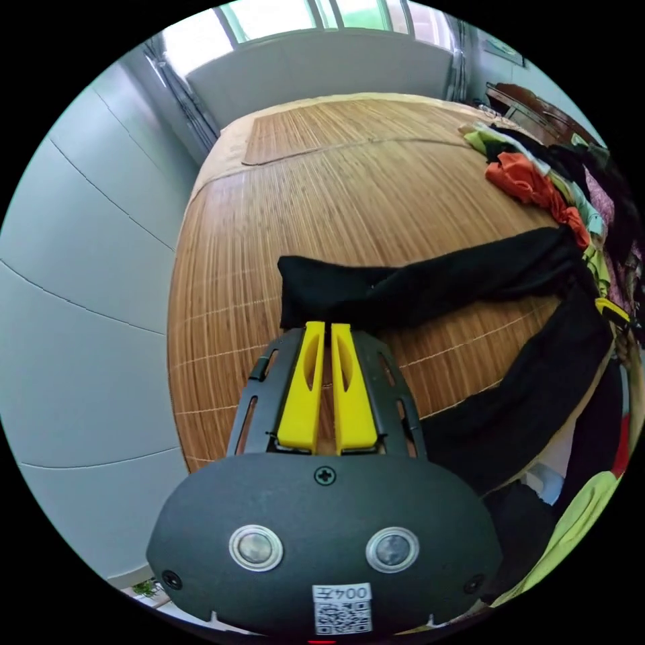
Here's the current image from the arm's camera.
farther object (the spot at (x=183, y=403) | the spot at (x=255, y=195)): spot at (x=255, y=195)
lens-to-spot at (x=462, y=425) distance (centimetres): 18
the spot at (x=426, y=424) or the spot at (x=230, y=205) in front: spot at (x=426, y=424)
the spot at (x=471, y=215) depth (from camera) (centimetres): 27
the spot at (x=451, y=451) camera range (centimetres): 17
